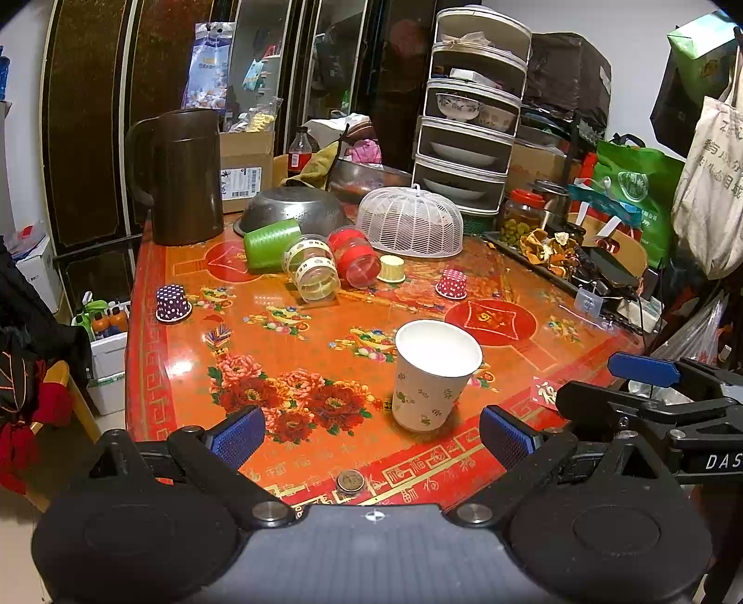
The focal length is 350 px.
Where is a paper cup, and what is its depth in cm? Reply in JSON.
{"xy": [434, 374], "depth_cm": 24.6}
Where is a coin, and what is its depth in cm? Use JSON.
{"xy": [349, 480], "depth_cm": 24.8}
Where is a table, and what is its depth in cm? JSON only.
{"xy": [153, 372], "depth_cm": 31.2}
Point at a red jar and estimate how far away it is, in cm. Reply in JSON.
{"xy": [355, 256], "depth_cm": 47.2}
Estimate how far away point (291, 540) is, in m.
0.051
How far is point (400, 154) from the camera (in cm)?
147.0
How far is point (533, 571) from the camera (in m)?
0.041
